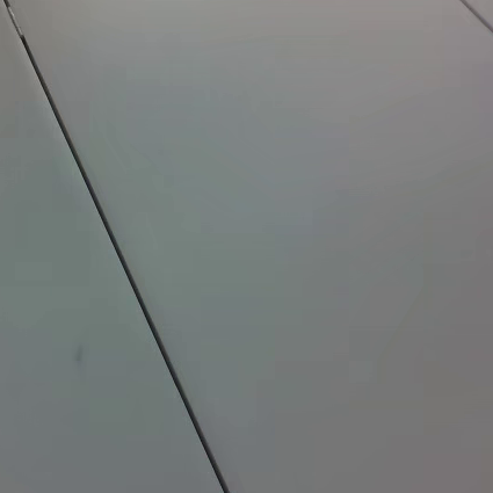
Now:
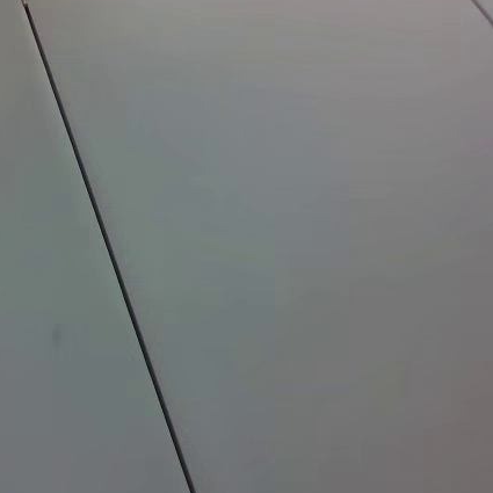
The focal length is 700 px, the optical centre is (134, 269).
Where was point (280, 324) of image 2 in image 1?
[302, 330]
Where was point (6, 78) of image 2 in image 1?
[8, 108]
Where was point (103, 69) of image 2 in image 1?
[103, 92]
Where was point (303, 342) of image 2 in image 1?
[327, 347]
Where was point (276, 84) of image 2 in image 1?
[274, 95]
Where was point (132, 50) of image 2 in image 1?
[130, 72]
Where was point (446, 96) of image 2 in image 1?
[442, 95]
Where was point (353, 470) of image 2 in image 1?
[389, 471]
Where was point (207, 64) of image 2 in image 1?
[204, 80]
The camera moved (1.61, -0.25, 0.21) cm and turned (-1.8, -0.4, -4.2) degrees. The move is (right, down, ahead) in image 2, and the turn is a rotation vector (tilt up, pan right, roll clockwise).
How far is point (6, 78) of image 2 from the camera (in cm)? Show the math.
Same point in image 1: (8, 108)
Lens distortion: small
With the camera's turn undone = (8, 108) rotated by (1.8, 0.4, 4.2) degrees = (25, 76)
Disparity in x = 25 - 6 = 19 px
Pixels from centre = 25 - 134 = -109 px
Depth = (focal length × move right - pixels from centre × move ahead) / disparity = (700 × 1.61 - (-109) × 0.21) / 19 = (1127 - (-22.89)) / 19 = 1149.89 / 19 = 60.5 cm
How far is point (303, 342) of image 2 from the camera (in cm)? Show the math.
Same point in image 1: (327, 347)
Lens distortion: small
With the camera's turn undone = (327, 347) rotated by (1.8, 0.4, 4.2) degrees = (326, 339)
Disparity in x = 326 - 303 = 23 px
Pixels from centre = 326 - 134 = 192 px
Depth = (focal length × move right - pixels from centre × move ahead) / disparity = (700 × 1.61 - 192 × 0.21) / 23 = (1127 - 40.32) / 23 = 1086.68 / 23 = 47.2 cm
